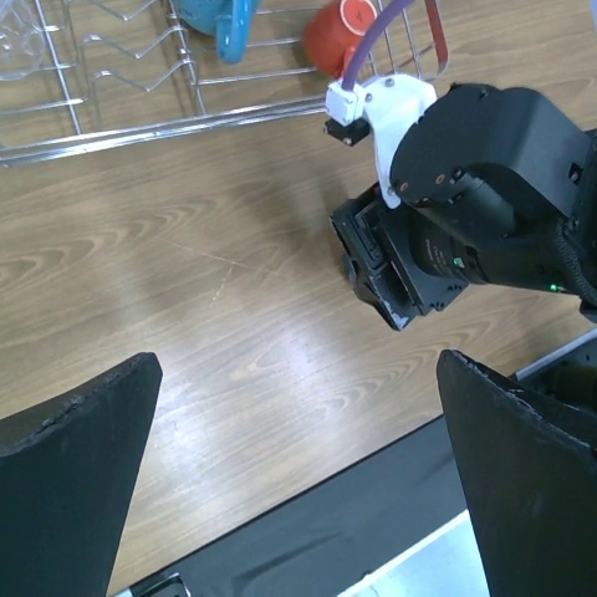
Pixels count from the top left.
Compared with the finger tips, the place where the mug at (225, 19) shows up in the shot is higher.
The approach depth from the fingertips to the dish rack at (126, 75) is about 35.6 centimeters.
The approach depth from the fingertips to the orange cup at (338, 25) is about 38.8 centimeters.
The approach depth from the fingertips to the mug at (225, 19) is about 34.9 centimeters.
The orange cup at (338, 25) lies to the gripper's right.
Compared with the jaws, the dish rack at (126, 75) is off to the left.
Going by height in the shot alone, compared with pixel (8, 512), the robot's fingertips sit higher.
